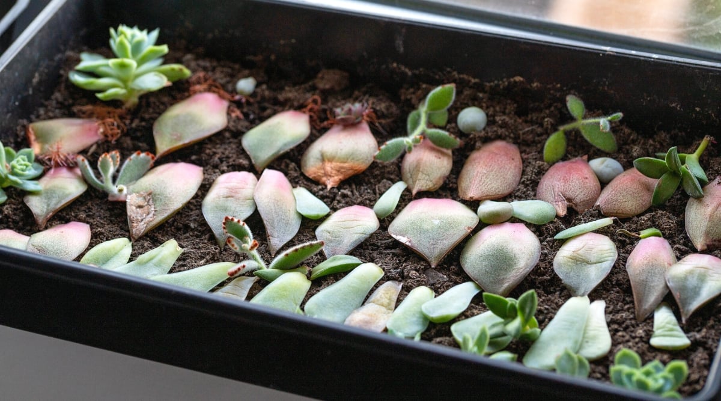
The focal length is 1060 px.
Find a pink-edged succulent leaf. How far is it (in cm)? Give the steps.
Location: (432, 226)
Edge pixels: (388, 233), (478, 220)
Apparent size = sqrt((478 - 388)^2 + (233 - 220)^2) = 91 px
Real size ≈ 2.9 cm
Depth = focal length * real size / apparent size = 1060 * 2.9 / 91 = 33.8 cm
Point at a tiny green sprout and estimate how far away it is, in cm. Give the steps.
Location: (127, 68)
Edge pixels: (69, 78), (184, 66)
Apparent size = sqrt((184 - 69)^2 + (78 - 66)^2) = 116 px
Real size ≈ 4.1 cm
Depth = focal length * real size / apparent size = 1060 * 4.1 / 116 = 37.5 cm
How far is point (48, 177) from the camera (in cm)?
35.8
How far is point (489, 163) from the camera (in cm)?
35.4
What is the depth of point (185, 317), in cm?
29.2
